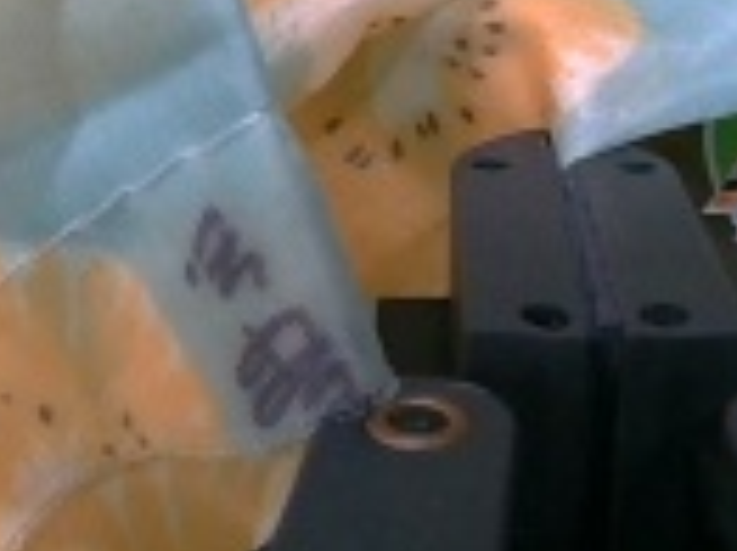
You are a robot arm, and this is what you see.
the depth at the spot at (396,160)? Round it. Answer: 11 cm.
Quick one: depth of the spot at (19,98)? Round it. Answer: 9 cm.
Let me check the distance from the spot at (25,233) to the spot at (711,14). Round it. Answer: 6 cm.
